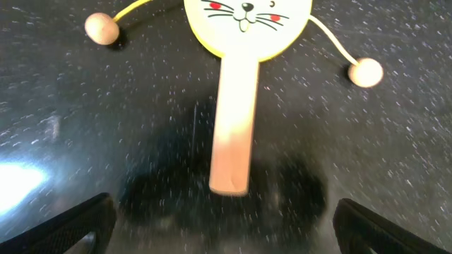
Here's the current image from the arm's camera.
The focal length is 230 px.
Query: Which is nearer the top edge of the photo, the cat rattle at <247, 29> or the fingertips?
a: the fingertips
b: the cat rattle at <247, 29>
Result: b
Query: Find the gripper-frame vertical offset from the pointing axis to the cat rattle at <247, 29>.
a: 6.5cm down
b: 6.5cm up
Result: b
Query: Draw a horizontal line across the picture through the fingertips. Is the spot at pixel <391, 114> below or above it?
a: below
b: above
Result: b
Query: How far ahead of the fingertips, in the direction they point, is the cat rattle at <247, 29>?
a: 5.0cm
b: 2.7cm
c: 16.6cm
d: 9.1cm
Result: b
